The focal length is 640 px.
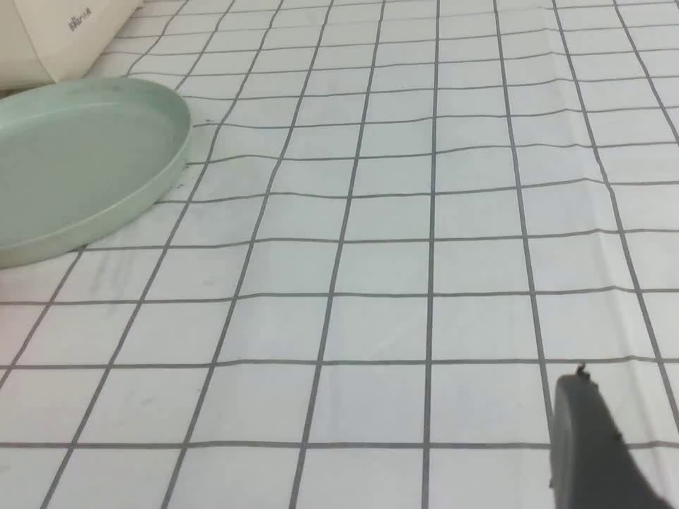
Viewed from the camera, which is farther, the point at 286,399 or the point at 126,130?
the point at 126,130

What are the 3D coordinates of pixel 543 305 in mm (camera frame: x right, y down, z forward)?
(94, 23, 290)

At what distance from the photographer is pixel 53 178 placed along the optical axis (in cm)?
43.1

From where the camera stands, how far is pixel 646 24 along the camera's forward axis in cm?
48.7

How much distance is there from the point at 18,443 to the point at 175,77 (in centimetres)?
33.0

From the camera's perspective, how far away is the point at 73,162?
441 mm

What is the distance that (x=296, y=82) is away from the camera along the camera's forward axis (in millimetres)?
495

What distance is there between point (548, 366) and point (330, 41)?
1.217 feet

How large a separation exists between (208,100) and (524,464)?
360mm

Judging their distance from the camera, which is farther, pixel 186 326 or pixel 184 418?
pixel 186 326

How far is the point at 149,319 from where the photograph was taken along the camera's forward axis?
0.324 metres

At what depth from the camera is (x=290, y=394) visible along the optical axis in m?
0.275

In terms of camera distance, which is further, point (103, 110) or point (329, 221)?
point (103, 110)

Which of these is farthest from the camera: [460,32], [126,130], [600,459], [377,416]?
[460,32]

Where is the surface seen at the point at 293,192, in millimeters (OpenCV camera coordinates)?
(-27, -37, 386)

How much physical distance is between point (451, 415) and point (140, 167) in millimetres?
269

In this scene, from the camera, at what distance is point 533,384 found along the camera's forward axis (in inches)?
10.18

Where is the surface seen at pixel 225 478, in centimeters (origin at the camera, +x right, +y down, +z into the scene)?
(-4.4, 8.6, 25.1)

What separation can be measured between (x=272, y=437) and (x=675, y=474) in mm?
152

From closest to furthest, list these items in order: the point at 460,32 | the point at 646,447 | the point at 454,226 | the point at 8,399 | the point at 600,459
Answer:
1. the point at 600,459
2. the point at 646,447
3. the point at 8,399
4. the point at 454,226
5. the point at 460,32

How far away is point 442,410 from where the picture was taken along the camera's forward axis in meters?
0.257

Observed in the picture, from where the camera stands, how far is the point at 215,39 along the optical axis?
1.884ft

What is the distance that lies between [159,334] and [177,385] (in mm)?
36
